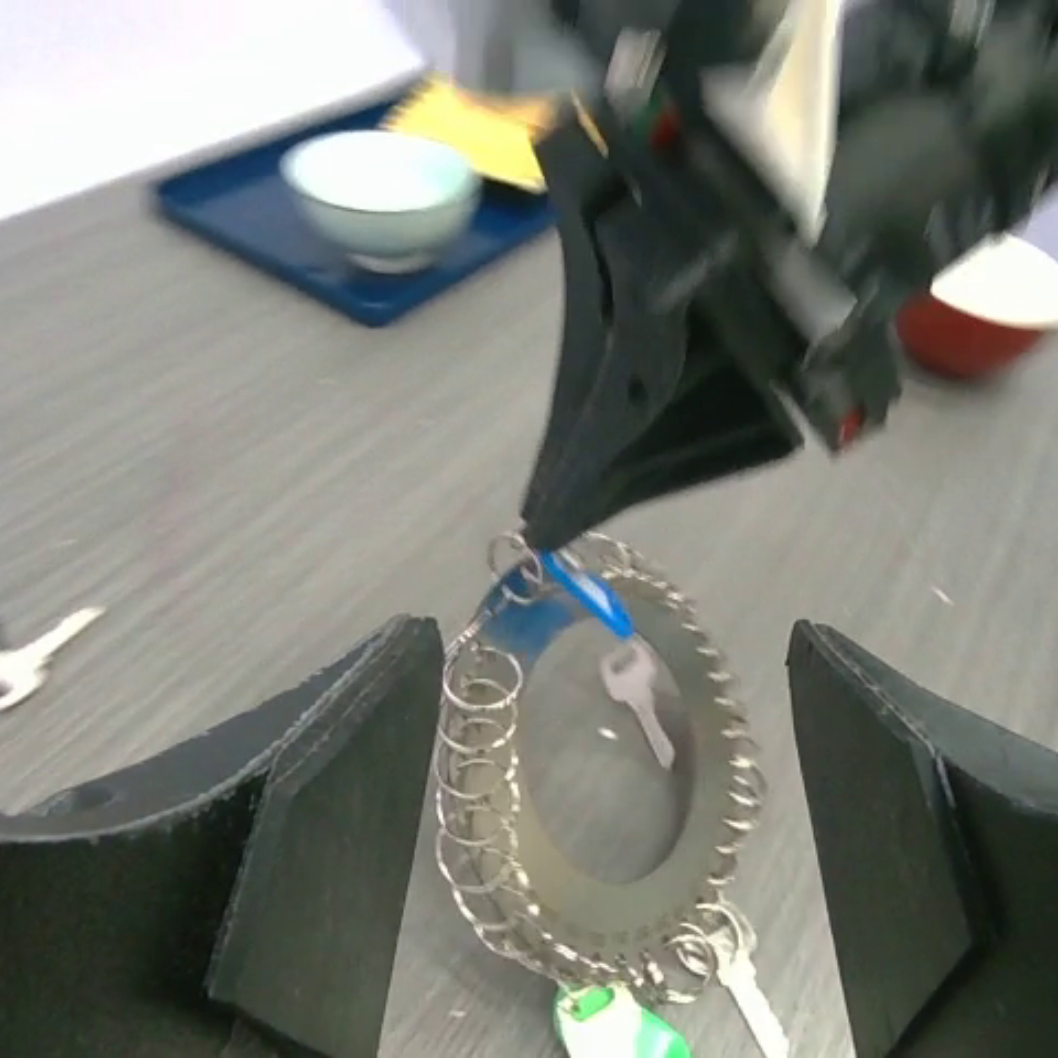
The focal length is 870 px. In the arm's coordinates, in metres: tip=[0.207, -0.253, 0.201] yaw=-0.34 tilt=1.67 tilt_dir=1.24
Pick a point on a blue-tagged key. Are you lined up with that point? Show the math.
Blue-tagged key: pixel (600, 600)
Where the gripper would land if lowered vertically: (563, 957)
Offset right in the image ≈ 0.004 m
Offset up in the image ≈ 0.082 m
Image right, in the arm's axes = (cos(yaw), sin(yaw)) = (cos(-0.34), sin(-0.34)) = (0.943, -0.333)
Image up, in the arm's axes = (-sin(yaw), cos(yaw)) = (0.333, 0.943)
Move = offset right * image right + offset up * image up = 0.004 * (0.943, -0.333) + 0.082 * (0.333, 0.943) = (0.031, 0.076) m
Goal = tip + move = (0.207, -0.253) + (0.031, 0.076) = (0.238, -0.177) m
Distance to move = sqrt(0.031^2 + 0.076^2) = 0.082 m
Lined up (within 0.02 m)? 0.082 >= 0.02, so no
